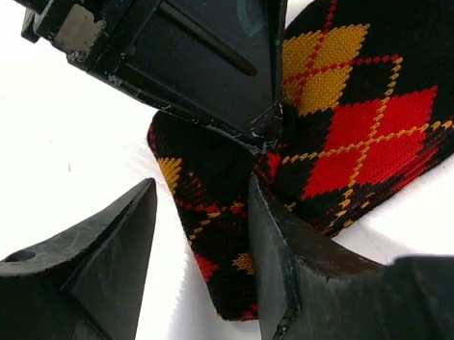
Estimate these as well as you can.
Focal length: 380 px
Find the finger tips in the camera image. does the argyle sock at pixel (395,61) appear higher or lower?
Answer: Higher
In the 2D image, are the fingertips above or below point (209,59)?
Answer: Below
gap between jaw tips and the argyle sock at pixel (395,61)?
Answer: Around 9.0 cm
